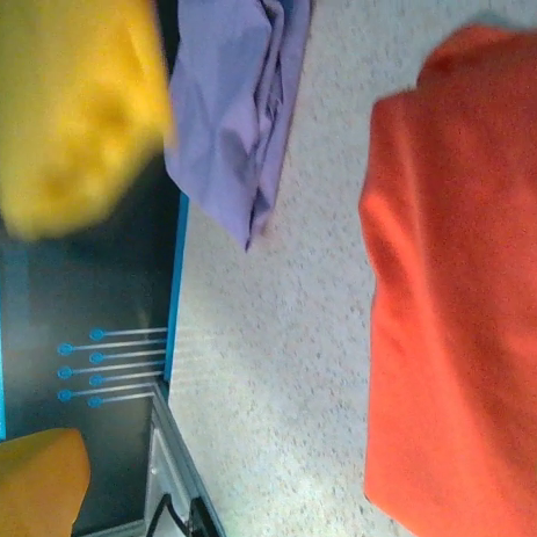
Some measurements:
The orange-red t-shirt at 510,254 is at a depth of 16.5 cm.
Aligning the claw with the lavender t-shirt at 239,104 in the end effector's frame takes 4.9 cm to the left and 4.3 cm up.
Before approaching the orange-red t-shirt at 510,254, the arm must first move 7.3 cm to the right and 0.9 cm up.
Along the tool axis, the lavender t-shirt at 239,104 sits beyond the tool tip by 27.9 cm.
